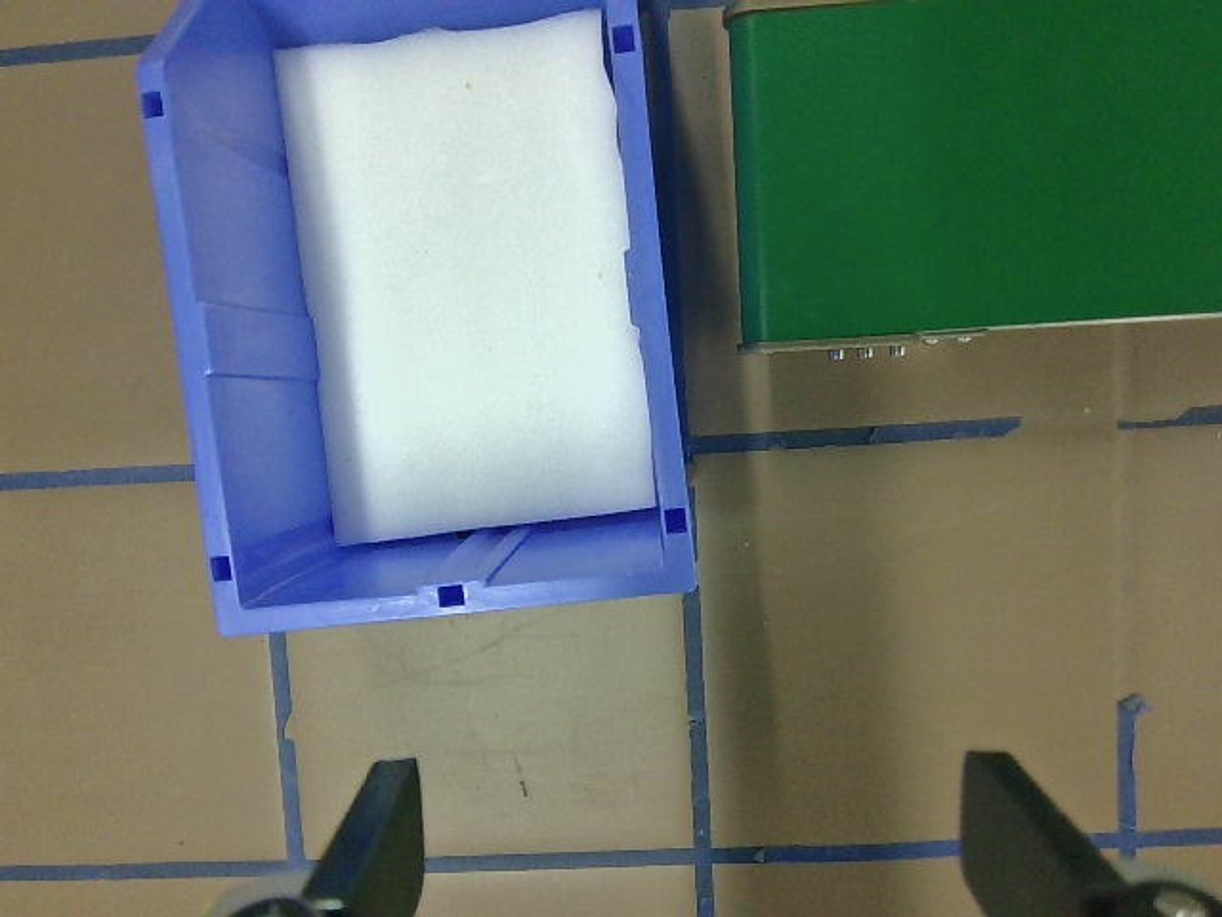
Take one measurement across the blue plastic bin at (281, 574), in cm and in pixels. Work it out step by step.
Physical span ≈ 20.1 cm
Opposite edges: (174, 323), (660, 272)
Span in the image = √((660 - 174)² + (323 - 272)²) = 489 px
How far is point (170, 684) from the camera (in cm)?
52.6
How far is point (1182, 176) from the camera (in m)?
0.398
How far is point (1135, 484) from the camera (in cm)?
48.1
